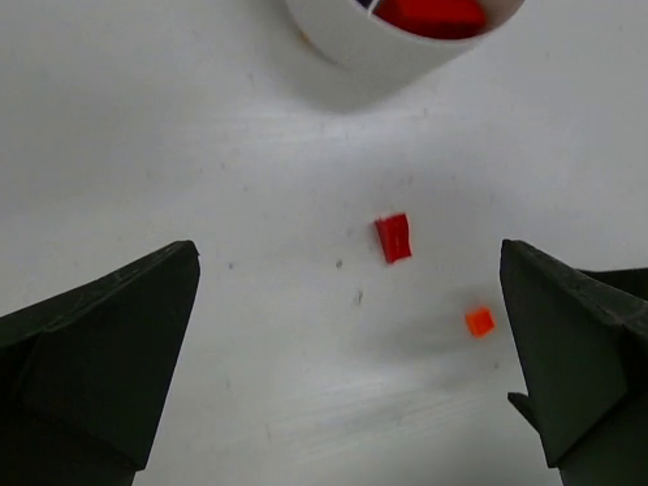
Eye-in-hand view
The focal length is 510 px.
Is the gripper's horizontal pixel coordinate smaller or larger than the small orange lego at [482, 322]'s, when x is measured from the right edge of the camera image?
larger

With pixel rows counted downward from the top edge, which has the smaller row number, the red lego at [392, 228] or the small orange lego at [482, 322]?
the red lego

